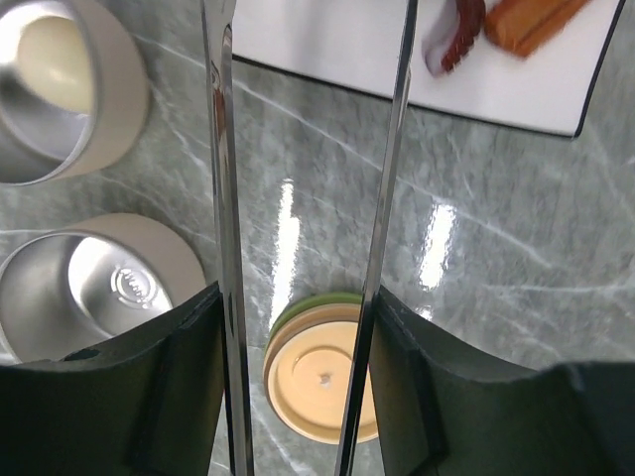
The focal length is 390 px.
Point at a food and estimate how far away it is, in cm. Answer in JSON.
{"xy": [459, 25], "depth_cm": 21.3}
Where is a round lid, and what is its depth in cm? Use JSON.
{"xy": [310, 352], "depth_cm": 27.0}
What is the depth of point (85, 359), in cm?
7.1
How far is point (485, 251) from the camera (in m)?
0.272
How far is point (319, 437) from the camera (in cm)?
28.9
